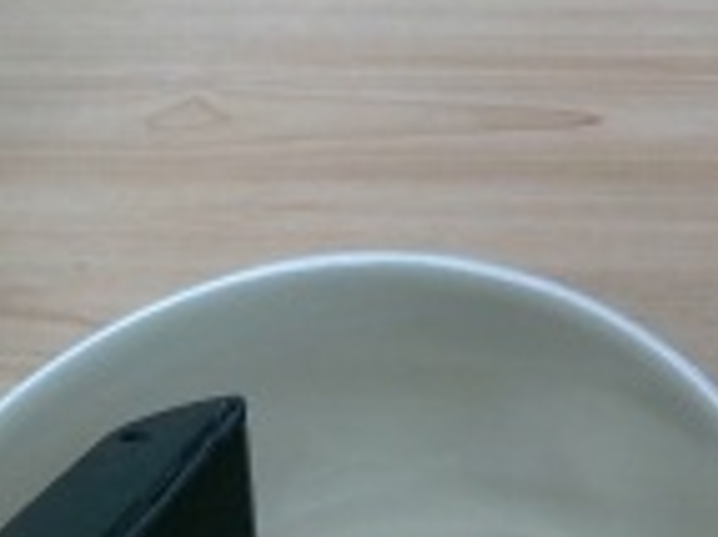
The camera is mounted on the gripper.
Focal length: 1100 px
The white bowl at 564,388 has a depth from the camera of 15.0 centimeters.
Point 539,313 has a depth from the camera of 14.6 centimeters.
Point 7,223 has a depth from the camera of 28.1 centimeters.
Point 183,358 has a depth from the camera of 16.1 centimeters.
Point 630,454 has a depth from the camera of 14.8 centimeters.
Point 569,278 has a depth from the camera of 22.9 centimeters.
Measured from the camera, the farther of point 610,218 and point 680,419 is point 610,218.
